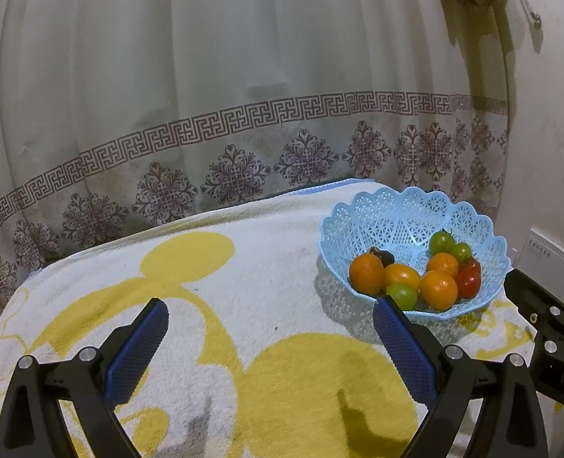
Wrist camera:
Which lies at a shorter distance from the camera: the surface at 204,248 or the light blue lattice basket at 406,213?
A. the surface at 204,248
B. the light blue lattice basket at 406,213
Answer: B
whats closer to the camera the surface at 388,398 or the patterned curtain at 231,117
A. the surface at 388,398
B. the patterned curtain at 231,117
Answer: A
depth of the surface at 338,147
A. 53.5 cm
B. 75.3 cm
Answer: A
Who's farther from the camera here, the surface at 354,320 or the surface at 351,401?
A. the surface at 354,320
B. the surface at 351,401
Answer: A
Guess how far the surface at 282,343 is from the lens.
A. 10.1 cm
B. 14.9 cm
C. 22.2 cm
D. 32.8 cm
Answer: C
